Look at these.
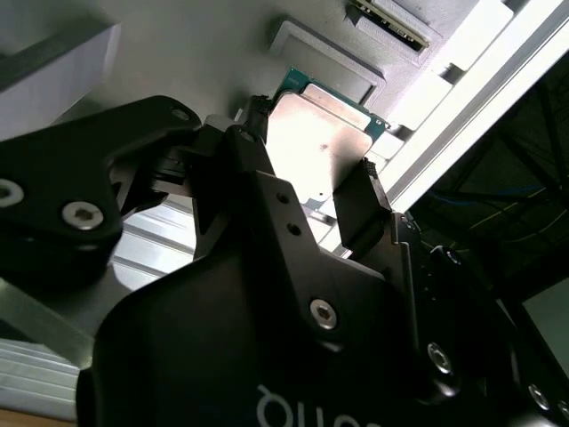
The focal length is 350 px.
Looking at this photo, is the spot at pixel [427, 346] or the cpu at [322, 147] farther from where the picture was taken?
The cpu at [322, 147]
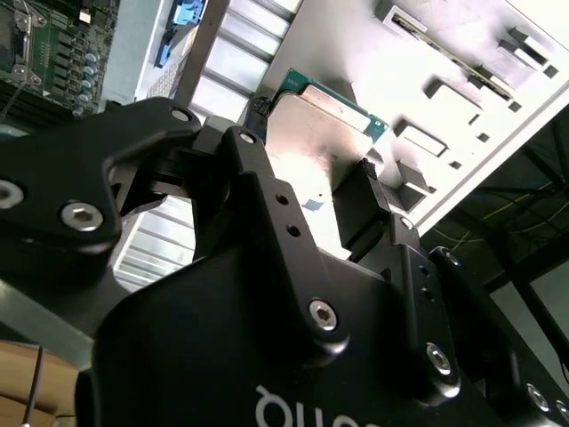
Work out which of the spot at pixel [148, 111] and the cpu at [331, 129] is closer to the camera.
The spot at pixel [148, 111]
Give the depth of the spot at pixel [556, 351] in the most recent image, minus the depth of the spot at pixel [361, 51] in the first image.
36.7 inches
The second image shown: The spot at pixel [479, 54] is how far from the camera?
About 12.4 inches
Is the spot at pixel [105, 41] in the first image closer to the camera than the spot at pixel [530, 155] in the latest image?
Yes
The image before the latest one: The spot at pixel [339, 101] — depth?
About 5.4 inches
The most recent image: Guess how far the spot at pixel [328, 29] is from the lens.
About 12.0 inches
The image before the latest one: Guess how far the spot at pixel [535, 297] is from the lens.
About 42.5 inches
